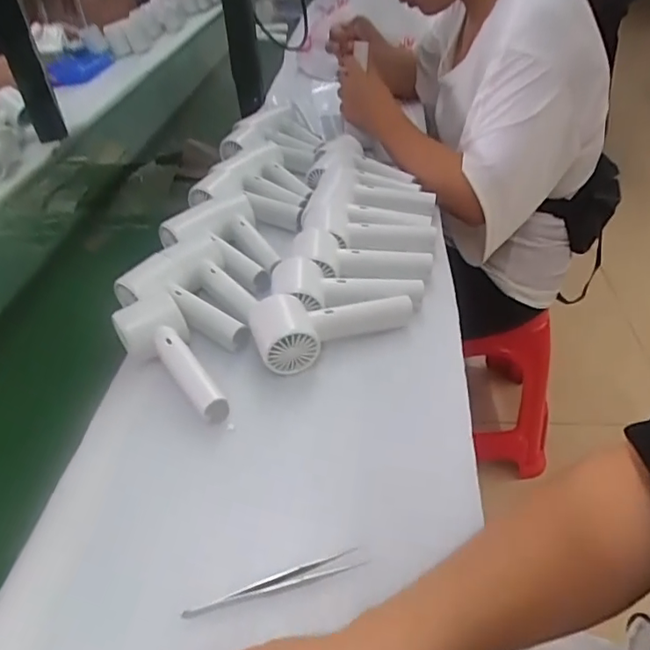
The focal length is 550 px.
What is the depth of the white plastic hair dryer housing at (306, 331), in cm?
55.0
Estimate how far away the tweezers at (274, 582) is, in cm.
36.8
